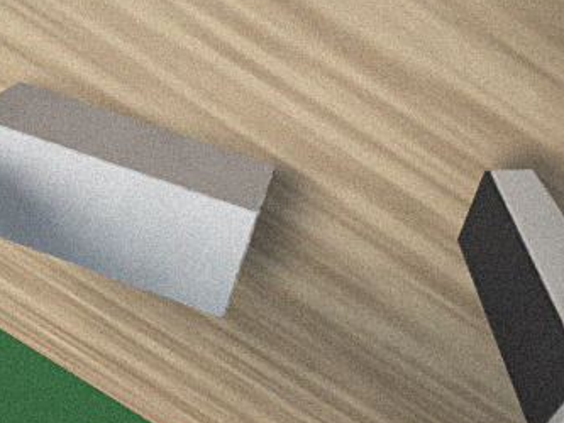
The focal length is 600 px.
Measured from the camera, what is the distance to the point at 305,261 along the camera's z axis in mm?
130

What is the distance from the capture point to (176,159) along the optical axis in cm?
11.0

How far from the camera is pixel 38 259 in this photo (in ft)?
0.465

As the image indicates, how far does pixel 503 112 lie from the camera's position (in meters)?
0.109

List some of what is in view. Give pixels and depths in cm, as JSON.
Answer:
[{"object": "block", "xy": [112, 193], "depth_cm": 10.6}]

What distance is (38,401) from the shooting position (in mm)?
168

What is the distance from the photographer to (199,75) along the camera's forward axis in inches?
4.44

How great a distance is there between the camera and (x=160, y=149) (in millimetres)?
112
